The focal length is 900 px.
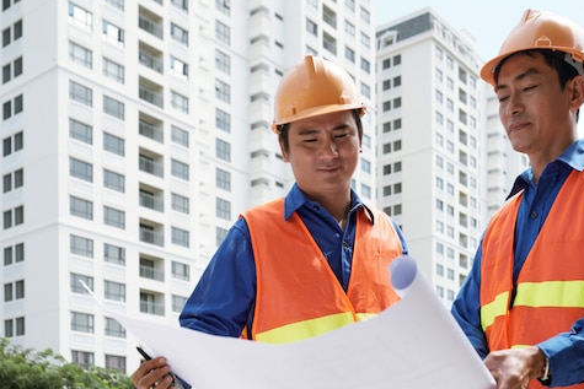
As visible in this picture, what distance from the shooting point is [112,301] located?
2674cm

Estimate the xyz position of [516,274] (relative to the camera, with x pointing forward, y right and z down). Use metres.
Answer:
(1.90, 0.48, 0.17)

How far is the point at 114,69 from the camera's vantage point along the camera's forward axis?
28.8m

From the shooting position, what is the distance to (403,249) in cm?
230

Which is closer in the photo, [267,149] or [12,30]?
[12,30]

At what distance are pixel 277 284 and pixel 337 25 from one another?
38472 mm

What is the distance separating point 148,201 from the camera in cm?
2958

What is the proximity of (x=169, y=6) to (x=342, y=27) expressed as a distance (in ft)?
36.8

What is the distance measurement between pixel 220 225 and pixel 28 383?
15651mm

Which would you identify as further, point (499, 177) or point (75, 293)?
point (499, 177)

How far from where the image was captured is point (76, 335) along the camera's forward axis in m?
26.2

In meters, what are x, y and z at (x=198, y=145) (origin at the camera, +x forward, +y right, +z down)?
(32.88, -3.38, -1.78)

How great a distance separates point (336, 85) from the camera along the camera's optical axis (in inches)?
86.4

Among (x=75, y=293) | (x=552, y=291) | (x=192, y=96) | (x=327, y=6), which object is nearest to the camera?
(x=552, y=291)

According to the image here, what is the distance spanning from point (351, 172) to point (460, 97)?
4881 cm

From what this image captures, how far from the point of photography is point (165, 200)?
97.6 ft

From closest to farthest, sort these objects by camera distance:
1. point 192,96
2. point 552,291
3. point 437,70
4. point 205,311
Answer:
point 552,291
point 205,311
point 192,96
point 437,70

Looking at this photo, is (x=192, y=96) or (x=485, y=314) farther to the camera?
(x=192, y=96)

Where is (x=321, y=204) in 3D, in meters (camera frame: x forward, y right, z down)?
(2.27, 0.07, 0.02)

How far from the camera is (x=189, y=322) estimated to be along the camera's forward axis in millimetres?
2085

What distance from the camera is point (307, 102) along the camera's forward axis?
217 cm

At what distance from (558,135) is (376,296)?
22.2 inches

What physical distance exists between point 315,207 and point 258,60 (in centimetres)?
3441
